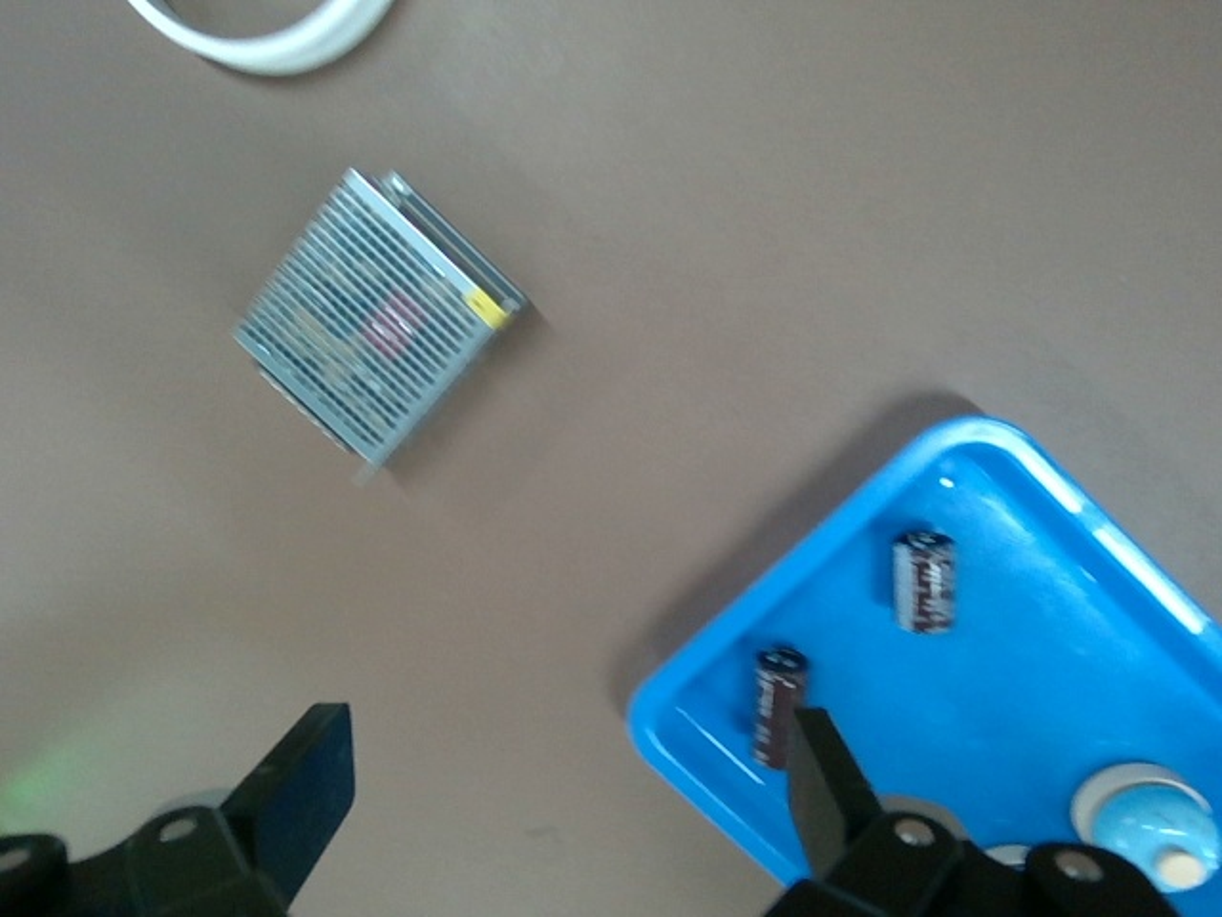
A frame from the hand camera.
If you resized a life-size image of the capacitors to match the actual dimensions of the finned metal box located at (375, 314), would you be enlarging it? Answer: yes
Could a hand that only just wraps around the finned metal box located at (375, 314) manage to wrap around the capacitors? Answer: yes
